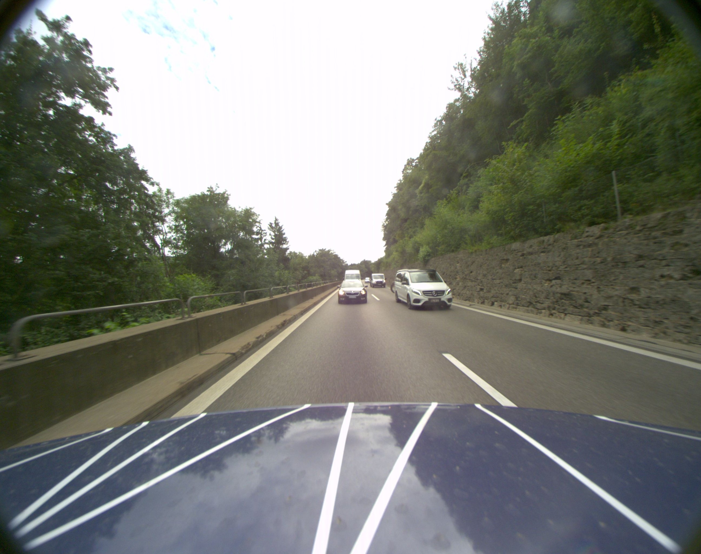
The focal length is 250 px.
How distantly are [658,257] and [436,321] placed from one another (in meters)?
5.40

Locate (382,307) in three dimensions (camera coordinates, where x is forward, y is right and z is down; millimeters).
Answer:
(13421, 1680, 1493)

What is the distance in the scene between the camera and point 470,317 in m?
9.50

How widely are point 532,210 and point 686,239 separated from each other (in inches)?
195

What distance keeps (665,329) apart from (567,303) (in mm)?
2345

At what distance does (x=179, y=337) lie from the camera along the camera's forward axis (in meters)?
4.31

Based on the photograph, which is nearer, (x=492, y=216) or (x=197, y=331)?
(x=197, y=331)

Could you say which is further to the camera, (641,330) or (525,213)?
(525,213)

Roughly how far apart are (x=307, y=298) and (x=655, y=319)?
14168 millimetres

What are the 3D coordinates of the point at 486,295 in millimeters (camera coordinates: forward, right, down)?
(11788, 6433, 741)

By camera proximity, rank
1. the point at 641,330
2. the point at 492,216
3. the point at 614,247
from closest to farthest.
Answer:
the point at 641,330 < the point at 614,247 < the point at 492,216

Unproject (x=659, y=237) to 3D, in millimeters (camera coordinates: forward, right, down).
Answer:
(5459, 6814, -942)

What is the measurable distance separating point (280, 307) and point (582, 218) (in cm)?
1116

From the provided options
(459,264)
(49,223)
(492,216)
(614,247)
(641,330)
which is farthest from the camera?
(459,264)

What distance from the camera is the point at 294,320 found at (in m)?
9.62

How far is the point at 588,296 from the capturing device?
677 cm

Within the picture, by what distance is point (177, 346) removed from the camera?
4251mm

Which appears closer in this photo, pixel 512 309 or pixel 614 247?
pixel 614 247

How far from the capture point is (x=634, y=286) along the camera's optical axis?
5750 millimetres

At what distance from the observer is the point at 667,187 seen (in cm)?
681

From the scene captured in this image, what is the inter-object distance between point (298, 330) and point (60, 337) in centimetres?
613

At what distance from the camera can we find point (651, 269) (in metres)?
5.48

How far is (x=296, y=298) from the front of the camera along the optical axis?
43.3ft
